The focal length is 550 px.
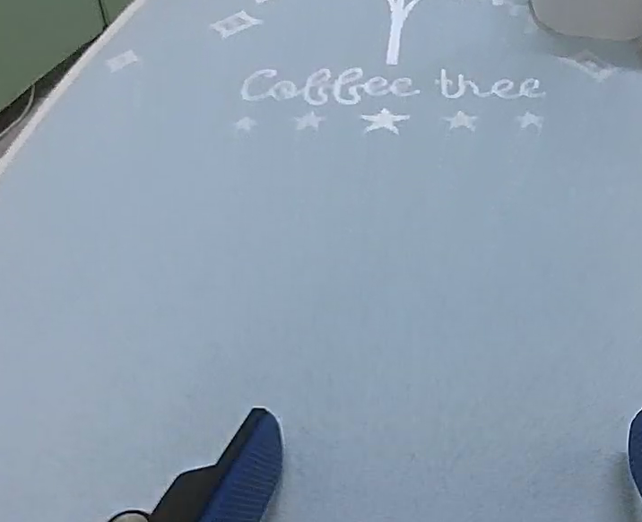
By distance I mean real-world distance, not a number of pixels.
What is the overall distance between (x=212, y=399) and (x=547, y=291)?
9.7 centimetres

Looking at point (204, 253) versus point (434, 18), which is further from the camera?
point (434, 18)

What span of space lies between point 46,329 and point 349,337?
0.10 m

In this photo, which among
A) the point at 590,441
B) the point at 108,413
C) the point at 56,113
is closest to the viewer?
the point at 590,441

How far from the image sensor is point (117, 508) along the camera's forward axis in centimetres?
12.0

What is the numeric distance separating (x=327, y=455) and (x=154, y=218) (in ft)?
0.34

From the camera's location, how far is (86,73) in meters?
0.27

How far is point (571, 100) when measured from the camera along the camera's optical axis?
8.23 inches

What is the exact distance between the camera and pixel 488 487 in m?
0.11

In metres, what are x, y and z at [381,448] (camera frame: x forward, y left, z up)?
(0.124, -0.013, -0.044)

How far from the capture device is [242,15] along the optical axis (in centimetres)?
29.0

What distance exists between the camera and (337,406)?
132 millimetres

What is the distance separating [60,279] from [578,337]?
0.16 m

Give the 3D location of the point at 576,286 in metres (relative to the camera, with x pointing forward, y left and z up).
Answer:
(0.146, -0.073, -0.007)

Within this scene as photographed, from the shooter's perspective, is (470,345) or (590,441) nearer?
(590,441)

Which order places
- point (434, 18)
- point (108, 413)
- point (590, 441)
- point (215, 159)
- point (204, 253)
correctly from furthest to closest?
point (434, 18), point (215, 159), point (204, 253), point (108, 413), point (590, 441)

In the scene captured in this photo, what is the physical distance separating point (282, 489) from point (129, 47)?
25.8cm

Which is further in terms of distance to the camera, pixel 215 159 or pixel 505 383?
pixel 215 159

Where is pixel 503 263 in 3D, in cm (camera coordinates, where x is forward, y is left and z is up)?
(15.5, -5.3, -0.1)

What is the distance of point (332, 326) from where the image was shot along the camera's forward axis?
0.486 ft

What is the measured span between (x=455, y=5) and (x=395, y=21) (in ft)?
0.13

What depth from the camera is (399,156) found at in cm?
19.2

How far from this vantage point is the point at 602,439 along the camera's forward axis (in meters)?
0.12
